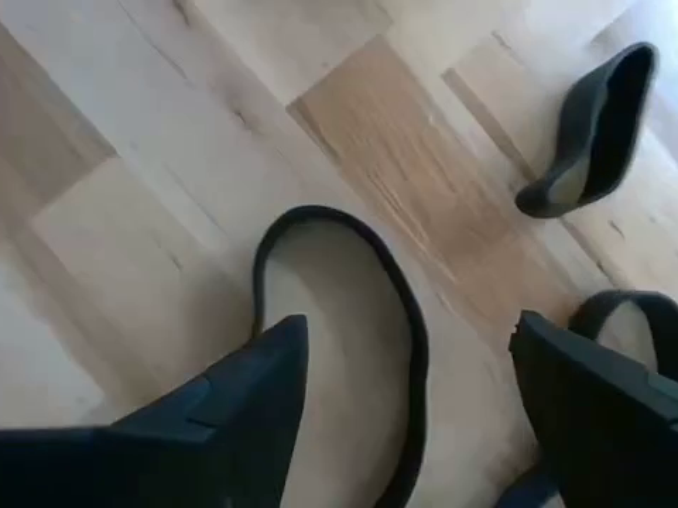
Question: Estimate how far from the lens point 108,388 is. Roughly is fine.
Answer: ~5 inches

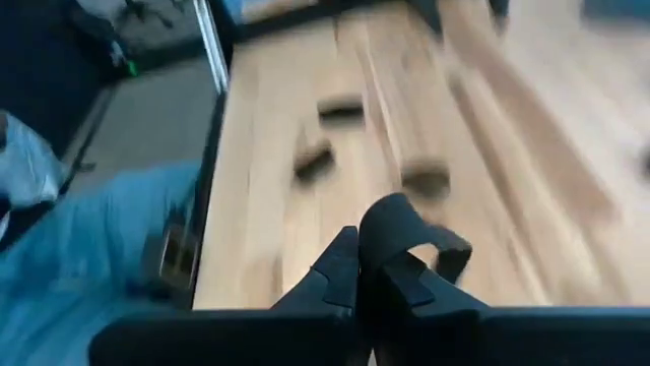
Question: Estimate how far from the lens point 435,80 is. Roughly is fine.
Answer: ~17 inches

